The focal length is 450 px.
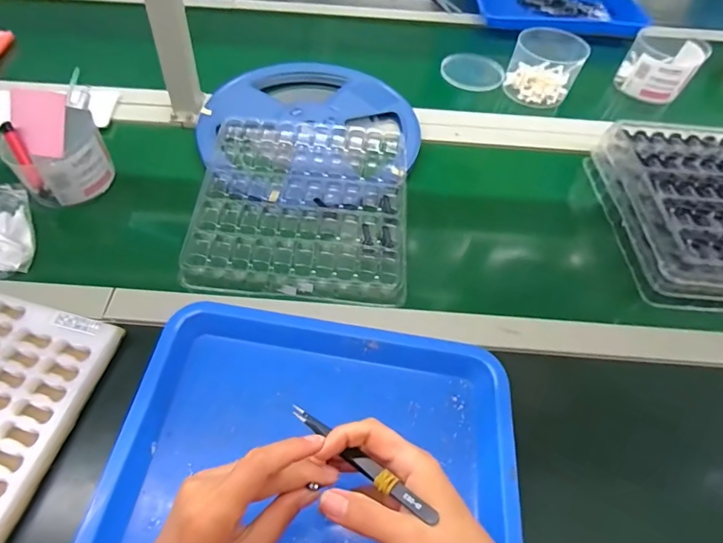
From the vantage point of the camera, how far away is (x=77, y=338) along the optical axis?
0.415 metres

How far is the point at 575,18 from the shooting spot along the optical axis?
0.946 metres

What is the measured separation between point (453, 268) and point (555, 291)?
0.221 metres

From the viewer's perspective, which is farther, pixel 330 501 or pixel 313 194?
pixel 313 194

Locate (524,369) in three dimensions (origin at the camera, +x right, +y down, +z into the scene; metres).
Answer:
(0.350, 0.212, 1.010)

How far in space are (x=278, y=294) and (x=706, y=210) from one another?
0.511 meters

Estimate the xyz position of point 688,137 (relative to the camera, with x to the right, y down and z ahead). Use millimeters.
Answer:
(438, -181, 645)

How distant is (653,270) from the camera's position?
0.546 meters

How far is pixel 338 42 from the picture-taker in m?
1.085

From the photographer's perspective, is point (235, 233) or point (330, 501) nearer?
point (330, 501)

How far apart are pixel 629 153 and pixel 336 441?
55.2 centimetres

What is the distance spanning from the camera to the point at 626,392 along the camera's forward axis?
0.894m

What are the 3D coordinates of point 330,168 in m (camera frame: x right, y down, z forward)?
(-0.044, -0.136, 0.589)

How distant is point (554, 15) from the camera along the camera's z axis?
0.951 m

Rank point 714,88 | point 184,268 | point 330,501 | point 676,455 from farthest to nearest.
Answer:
point 714,88
point 676,455
point 184,268
point 330,501

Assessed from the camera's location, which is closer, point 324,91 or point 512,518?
point 512,518

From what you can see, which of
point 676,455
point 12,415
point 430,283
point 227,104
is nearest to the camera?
point 12,415

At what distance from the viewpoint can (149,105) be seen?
2.337 ft

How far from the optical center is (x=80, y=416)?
38.8cm

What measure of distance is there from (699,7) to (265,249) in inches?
55.33

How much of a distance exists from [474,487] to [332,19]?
40.45 inches

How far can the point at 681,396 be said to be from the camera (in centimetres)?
82.7

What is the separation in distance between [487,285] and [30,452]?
2.947 feet
